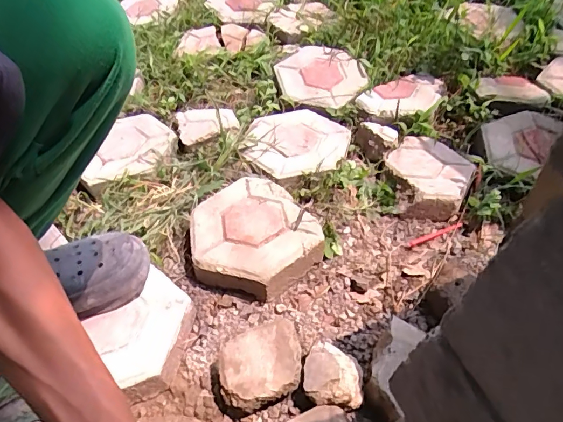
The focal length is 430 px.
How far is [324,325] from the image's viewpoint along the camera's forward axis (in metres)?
0.585

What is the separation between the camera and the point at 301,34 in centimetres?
104.3

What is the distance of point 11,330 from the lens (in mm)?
316

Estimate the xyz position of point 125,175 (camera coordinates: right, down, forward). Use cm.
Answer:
(-28.5, -6.5, 77.7)

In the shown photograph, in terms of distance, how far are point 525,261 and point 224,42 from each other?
3.414 ft

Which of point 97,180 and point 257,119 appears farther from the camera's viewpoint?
point 257,119

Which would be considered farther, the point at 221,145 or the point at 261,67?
the point at 261,67

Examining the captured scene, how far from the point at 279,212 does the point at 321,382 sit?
0.262 metres

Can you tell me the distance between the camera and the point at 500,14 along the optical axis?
1.035 m

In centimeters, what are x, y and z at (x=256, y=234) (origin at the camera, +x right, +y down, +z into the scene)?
(-3.8, 3.6, 63.7)

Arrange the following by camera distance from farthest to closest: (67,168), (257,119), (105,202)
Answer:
(257,119) → (105,202) → (67,168)

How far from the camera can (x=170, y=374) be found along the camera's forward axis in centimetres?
55.6

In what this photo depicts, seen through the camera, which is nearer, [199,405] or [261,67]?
[199,405]

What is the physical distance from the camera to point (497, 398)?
0.577ft

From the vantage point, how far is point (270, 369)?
51.3cm

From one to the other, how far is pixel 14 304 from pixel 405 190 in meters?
0.587

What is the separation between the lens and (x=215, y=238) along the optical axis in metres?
0.648

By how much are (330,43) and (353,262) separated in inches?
23.36

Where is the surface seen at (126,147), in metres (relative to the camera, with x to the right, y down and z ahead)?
(-0.302, -0.123, 0.828)

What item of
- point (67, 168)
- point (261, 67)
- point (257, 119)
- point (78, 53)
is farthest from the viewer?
point (261, 67)

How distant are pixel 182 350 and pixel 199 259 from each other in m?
0.128

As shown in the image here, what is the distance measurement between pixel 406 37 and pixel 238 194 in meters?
0.629

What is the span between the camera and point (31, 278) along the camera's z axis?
0.330 metres
